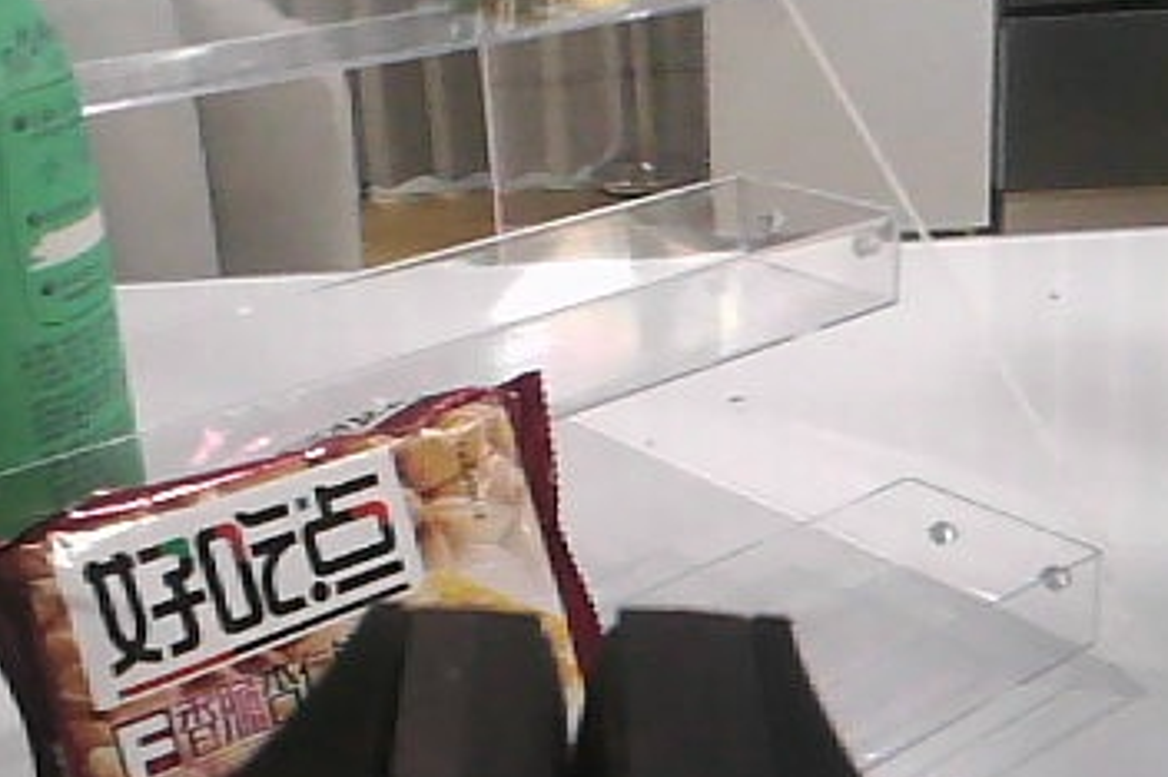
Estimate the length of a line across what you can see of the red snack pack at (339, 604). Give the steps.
Real span ≈ 13.0 cm
Edges: (20, 716), (559, 528)
Apparent span = √((559 - 20)² + (716 - 528)²) = 571 px
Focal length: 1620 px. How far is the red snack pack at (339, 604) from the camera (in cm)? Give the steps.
Depth = focal length × real span / apparent span = 1620 × 13.0 / 571 = 36.9 cm
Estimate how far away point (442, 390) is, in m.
0.413
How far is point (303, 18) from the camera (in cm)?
46.2
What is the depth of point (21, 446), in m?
0.362
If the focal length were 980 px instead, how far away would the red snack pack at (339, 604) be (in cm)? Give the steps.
Depth = focal length × real span / apparent span = 980 × 13.0 / 571 = 22.3 cm
